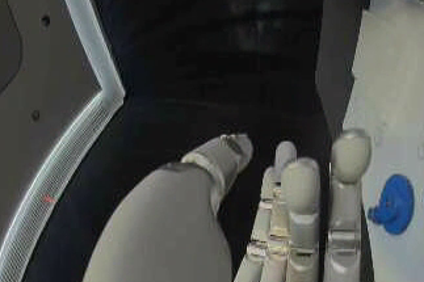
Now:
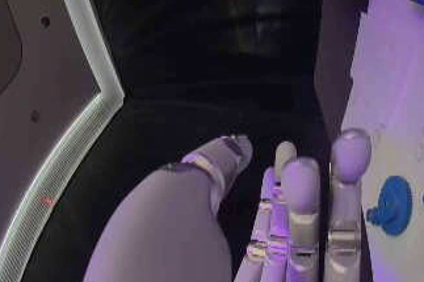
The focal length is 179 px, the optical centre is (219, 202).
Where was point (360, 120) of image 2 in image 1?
[361, 119]
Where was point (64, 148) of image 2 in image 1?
[65, 148]
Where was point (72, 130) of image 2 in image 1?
[73, 129]
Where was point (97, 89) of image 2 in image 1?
[98, 88]
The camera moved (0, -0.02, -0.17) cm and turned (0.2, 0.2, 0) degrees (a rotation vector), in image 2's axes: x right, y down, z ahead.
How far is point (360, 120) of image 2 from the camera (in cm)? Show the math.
Match in image 1: (361, 119)
Lens distortion: too large to triangulate
Depth ≈ 25.4 cm
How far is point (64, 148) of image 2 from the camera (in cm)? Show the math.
Match in image 1: (65, 148)
Lens distortion: too large to triangulate
Depth ≈ 109.5 cm
